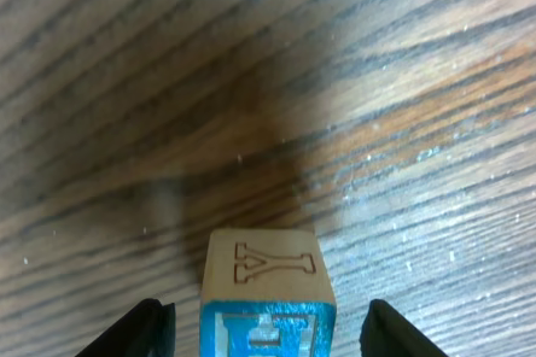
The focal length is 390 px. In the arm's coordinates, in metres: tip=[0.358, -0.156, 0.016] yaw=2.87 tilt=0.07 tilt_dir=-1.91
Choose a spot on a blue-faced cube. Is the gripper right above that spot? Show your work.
Blue-faced cube: at (268, 312)
Where the gripper would land: (250, 321)
Offset right in the image ≈ 0.004 m
Offset up in the image ≈ 0.007 m
Image right, in the arm's axes = (cos(yaw), sin(yaw)) = (cos(2.87), sin(2.87)) = (-0.963, 0.268)
Image up, in the arm's axes = (-sin(yaw), cos(yaw)) = (-0.268, -0.963)
Move = offset right × image right + offset up × image up = 0.004 × (-0.963, 0.268) + 0.007 × (-0.268, -0.963) = (-0.006, -0.006) m
Target = tip + move = (0.358, -0.156) + (-0.006, -0.006) = (0.352, -0.162) m
Distance to move = √((-0.006)² + (-0.006)²) = 0.008 m
Lined up (within 0.02 m)? 0.008 < 0.02, so yes
